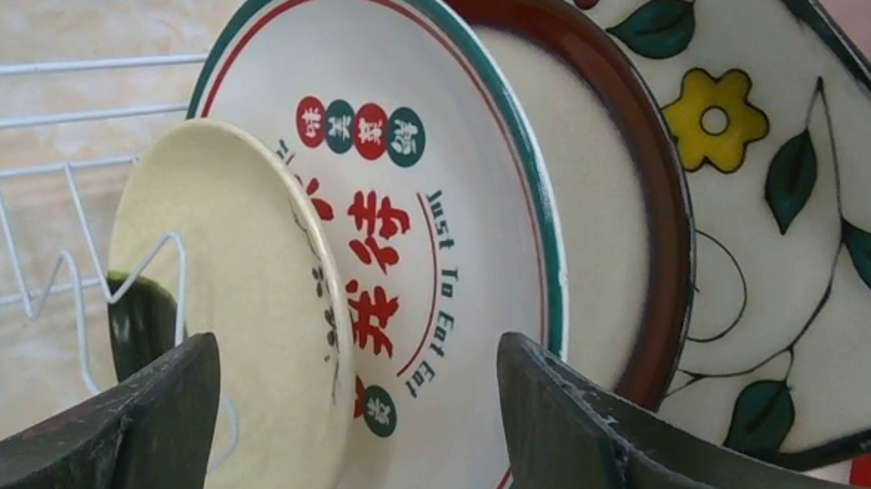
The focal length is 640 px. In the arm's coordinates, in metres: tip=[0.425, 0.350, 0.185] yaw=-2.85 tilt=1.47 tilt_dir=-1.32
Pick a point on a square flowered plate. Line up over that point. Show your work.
Square flowered plate: pixel (845, 352)
Spot straight below the gripper: (264, 451)
Offset right in the image: about 0.134 m
Offset up in the image: about 0.011 m
Image right, in the arm's axes = (cos(yaw), sin(yaw)) = (cos(-2.85), sin(-2.85)) = (-0.958, -0.287)
Image up, in the arm's axes = (-sin(yaw), cos(yaw)) = (0.287, -0.958)
Move = offset right * image right + offset up * image up = 0.134 * (-0.958, -0.287) + 0.011 * (0.287, -0.958) = (-0.125, -0.049) m
Target = tip + move = (0.425, 0.350) + (-0.125, -0.049) = (0.300, 0.301) m
Length of the move = sqrt((-0.125)^2 + (-0.049)^2) = 0.134 m
Lined up before moving (within 0.02 m)? 0.134 >= 0.02, so no
